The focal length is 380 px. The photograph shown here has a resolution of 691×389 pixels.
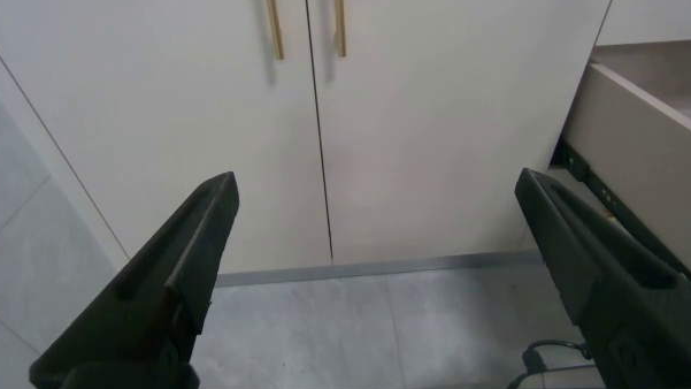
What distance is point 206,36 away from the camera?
48.8 cm

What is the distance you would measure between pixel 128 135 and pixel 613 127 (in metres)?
0.700

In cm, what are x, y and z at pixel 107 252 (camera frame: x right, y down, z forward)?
(-45.3, 11.1, 72.8)

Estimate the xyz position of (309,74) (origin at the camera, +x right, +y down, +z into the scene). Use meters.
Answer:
(-0.049, -0.166, 0.530)

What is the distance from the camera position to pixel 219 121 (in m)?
0.568

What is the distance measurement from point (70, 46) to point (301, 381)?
0.660 metres

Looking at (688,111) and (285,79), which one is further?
(688,111)

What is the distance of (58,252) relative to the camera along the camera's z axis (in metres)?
0.609

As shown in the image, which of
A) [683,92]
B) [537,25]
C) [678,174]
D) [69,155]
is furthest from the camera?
[683,92]

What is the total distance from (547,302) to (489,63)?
22.91 inches

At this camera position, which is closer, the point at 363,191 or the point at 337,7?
the point at 337,7

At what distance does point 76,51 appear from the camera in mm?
489

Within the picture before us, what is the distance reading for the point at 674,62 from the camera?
2.123ft

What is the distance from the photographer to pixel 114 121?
0.556 meters

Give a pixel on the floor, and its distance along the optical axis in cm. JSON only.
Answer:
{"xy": [365, 333], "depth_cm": 81.5}

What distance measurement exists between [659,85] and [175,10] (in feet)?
2.640

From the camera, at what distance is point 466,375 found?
0.737 metres

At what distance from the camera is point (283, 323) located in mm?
838
